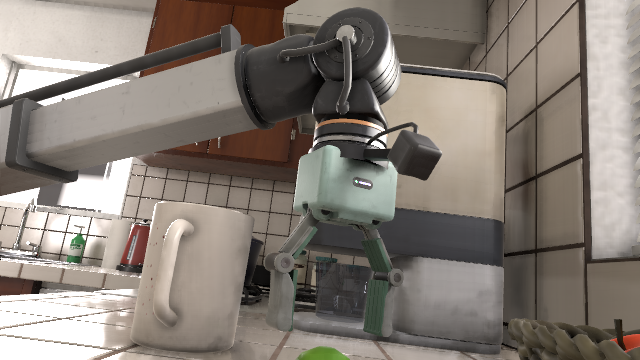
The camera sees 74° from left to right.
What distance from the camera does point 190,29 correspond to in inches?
81.51

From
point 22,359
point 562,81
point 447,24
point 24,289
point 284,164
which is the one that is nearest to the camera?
point 22,359

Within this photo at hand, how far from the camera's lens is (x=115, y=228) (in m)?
2.017

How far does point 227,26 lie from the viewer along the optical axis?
434 millimetres

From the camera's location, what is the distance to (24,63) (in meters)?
2.496

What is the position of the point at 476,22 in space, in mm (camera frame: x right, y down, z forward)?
(356, -358, 965)

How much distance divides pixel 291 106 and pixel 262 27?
6.012ft

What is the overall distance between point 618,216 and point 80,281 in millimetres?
1589

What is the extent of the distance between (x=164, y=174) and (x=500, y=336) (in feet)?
6.515

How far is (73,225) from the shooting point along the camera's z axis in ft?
6.589

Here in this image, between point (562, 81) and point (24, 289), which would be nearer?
point (562, 81)

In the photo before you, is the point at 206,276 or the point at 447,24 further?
the point at 447,24

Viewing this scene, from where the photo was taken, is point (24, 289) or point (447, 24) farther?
point (24, 289)

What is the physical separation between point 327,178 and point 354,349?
234 millimetres

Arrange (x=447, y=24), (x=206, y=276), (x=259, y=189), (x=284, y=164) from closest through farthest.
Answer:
1. (x=206, y=276)
2. (x=447, y=24)
3. (x=284, y=164)
4. (x=259, y=189)

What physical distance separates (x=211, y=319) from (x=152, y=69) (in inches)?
75.91

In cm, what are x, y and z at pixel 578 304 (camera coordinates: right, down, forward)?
(30.6, 14.7, 50.2)

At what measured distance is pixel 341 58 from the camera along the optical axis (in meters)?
0.351

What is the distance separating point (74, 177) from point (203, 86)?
23.3cm

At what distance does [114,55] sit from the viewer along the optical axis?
2393 millimetres

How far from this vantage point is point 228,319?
14.27 inches

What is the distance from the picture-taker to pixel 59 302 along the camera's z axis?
0.556 metres

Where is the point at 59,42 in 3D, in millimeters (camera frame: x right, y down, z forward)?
(-1481, -782, 2413)
